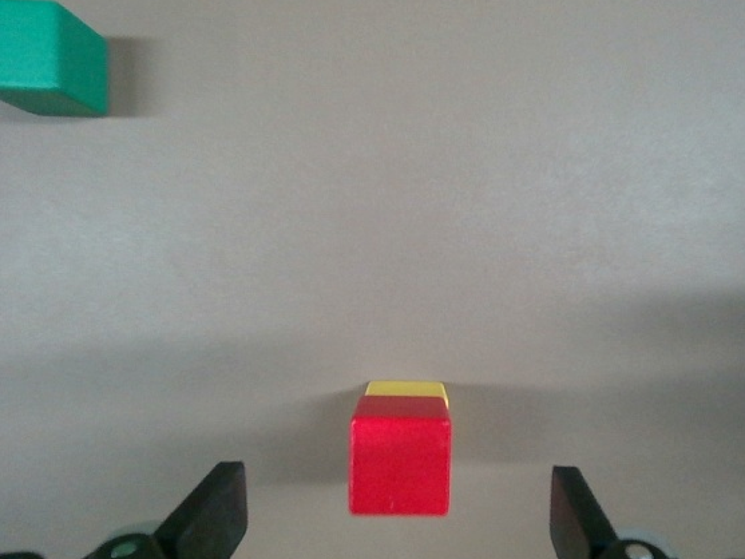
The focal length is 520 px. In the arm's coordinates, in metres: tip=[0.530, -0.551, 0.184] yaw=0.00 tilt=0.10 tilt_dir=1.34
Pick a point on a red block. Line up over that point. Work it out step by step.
Red block: at (399, 468)
Spot straight below the gripper: (407, 428)
Offset right in the image ~ -0.004 m
Offset up in the image ~ -0.021 m
Image right, in the arm's axes = (cos(yaw), sin(yaw)) = (cos(0.00), sin(0.00)) = (1.000, 0.000)
Image up, in the arm's axes = (-sin(yaw), cos(yaw)) = (0.000, 1.000)
Move = offset right * image right + offset up * image up = -0.004 * (1.000, 0.000) + (-0.021) * (0.000, 1.000) = (-0.004, -0.021) m
Target = tip + move = (0.530, -0.551) + (-0.004, -0.021) = (0.526, -0.572) m
Length of the move = sqrt((-0.004)**2 + (-0.021)**2) = 0.021 m
Lined up before the move (within 0.02 m)? 0.021 >= 0.02, so no
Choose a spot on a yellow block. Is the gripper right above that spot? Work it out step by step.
Yellow block: at (379, 388)
Spot straight below the gripper: (407, 428)
Offset right in the image ~ -0.020 m
Offset up in the image ~ 0.008 m
Image right, in the arm's axes = (cos(yaw), sin(yaw)) = (cos(0.00), sin(0.00)) = (1.000, 0.000)
Image up, in the arm's axes = (-sin(yaw), cos(yaw)) = (0.000, 1.000)
Move = offset right * image right + offset up * image up = -0.020 * (1.000, 0.000) + 0.008 * (0.000, 1.000) = (-0.020, 0.008) m
Target = tip + move = (0.530, -0.551) + (-0.020, 0.008) = (0.510, -0.543) m
Length of the move = sqrt((-0.020)**2 + 0.008**2) = 0.022 m
Lined up (within 0.02 m)? 0.022 >= 0.02, so no
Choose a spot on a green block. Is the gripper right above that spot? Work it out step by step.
Green block: at (51, 54)
Spot straight below the gripper: (407, 428)
Offset right in the image ~ -0.199 m
Offset up in the image ~ 0.206 m
Image right, in the arm's axes = (cos(yaw), sin(yaw)) = (cos(0.00), sin(0.00)) = (1.000, 0.000)
Image up, in the arm's axes = (-sin(yaw), cos(yaw)) = (0.000, 1.000)
Move = offset right * image right + offset up * image up = -0.199 * (1.000, 0.000) + 0.206 * (0.000, 1.000) = (-0.199, 0.206) m
Target = tip + move = (0.530, -0.551) + (-0.199, 0.206) = (0.331, -0.345) m
Length of the move = sqrt((-0.199)**2 + 0.206**2) = 0.286 m
Lined up (within 0.02 m)? 0.286 >= 0.02, so no
